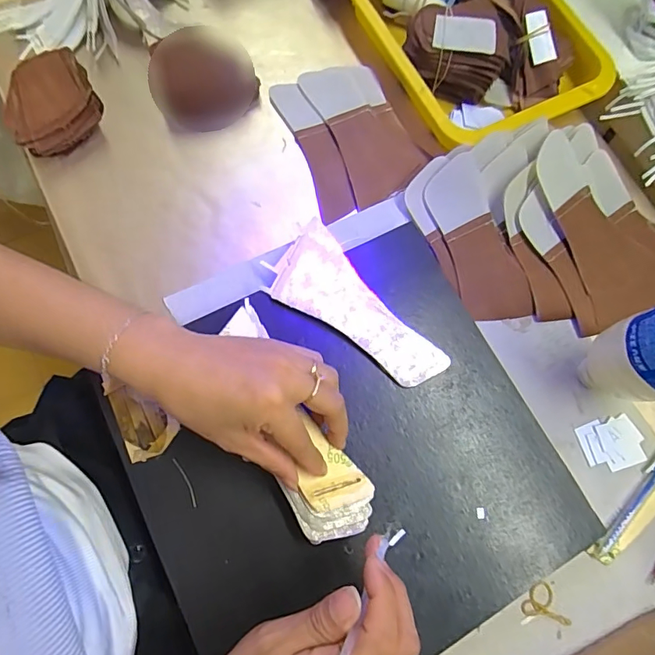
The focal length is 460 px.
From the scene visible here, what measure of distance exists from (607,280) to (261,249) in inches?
12.61

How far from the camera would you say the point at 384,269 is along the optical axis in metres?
0.407

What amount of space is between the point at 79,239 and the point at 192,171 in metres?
0.123

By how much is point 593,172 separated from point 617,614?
1.242 ft

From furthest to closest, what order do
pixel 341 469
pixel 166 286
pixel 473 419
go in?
pixel 166 286
pixel 473 419
pixel 341 469

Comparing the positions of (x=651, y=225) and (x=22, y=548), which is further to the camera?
(x=651, y=225)

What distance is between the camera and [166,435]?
0.363 m

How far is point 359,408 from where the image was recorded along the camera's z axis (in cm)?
37.5

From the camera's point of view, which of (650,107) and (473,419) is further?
(650,107)

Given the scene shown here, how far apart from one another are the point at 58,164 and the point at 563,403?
0.519 m

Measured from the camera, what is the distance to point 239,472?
363 mm

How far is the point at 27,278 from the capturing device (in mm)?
301

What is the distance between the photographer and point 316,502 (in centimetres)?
32.1

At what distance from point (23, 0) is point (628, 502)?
2.505ft

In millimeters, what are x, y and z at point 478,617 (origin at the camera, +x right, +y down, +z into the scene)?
(109, 210, 336)

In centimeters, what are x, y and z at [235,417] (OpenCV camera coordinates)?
(-5.5, 5.4, 27.8)

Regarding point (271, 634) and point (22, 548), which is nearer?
point (22, 548)

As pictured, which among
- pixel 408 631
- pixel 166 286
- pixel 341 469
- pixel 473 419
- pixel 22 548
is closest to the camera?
pixel 22 548

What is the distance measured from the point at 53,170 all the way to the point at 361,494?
0.410m

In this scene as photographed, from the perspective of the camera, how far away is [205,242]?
1.425 ft

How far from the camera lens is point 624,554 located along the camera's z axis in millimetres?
371

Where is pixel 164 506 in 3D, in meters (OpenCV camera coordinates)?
(-0.124, 0.136, 0.353)

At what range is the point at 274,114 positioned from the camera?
48.0 cm
